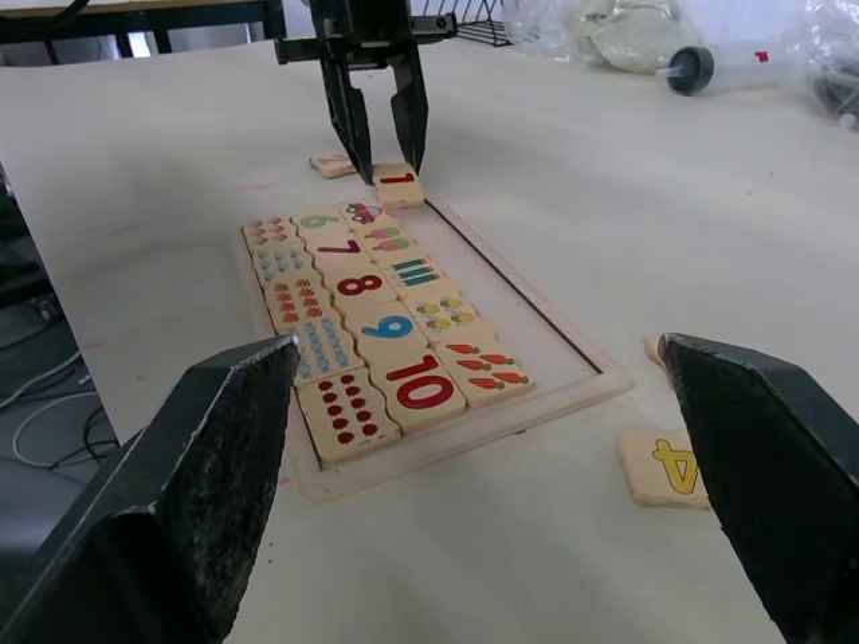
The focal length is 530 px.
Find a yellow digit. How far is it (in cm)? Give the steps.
Position in the image: (681, 479)
Opposite edges: (664, 440), (693, 487)
Size in pixels = √((693 − 664)² + (487 − 440)²) = 55 px
True size ≈ 1.8 cm
Distance from the camera = focal length × true size ÷ size in pixels = 530 × 1.8 ÷ 55 = 17.3 cm
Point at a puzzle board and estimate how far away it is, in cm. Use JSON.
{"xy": [481, 365], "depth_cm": 20.8}
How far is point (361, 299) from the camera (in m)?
0.243
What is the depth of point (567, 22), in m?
0.658
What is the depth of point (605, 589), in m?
0.140
